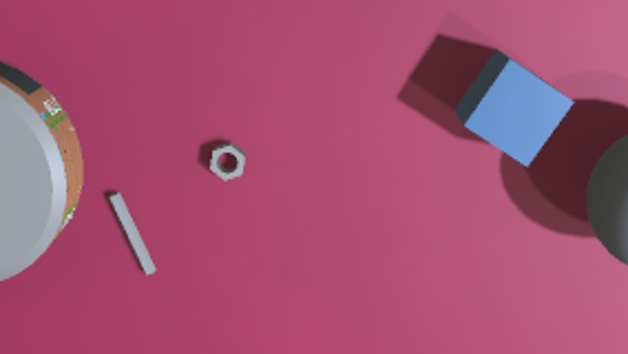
Query: depth from camera for the block at (511, 107)
Give it in mm. Return JSON.
Result: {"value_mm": 358}
Query: Length of the straight line joining the block at (511, 107) and the point at (361, 49)? Give it in mm. Return JSON.
Result: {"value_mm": 64}
Query: what is distance between the point at (301, 116) and the nut at (228, 171)
Give it in mm. Return JSON.
Result: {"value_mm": 37}
